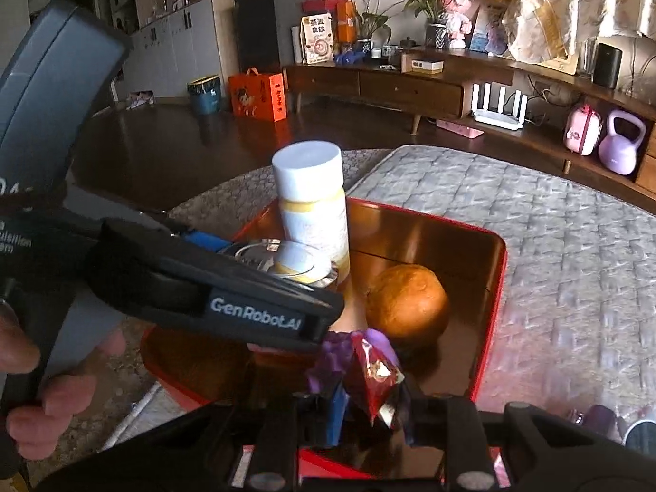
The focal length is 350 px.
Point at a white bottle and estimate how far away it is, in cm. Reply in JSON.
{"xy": [314, 197], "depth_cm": 20.4}
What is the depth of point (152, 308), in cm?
8.5
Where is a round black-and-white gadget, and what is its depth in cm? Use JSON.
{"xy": [645, 439], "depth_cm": 15.7}
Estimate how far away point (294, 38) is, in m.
1.646
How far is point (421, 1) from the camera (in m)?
1.286
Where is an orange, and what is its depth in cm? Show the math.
Position in the image: (408, 301)
Opposite edges: (377, 276), (439, 337)
Size in the image = sqrt((439 - 377)^2 + (337 - 276)^2) = 87 px
Real size ≈ 5.3 cm
Depth = focal length * real size / size in the image = 350 * 5.3 / 87 = 21.3 cm
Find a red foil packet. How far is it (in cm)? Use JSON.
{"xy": [375, 382], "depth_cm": 12.2}
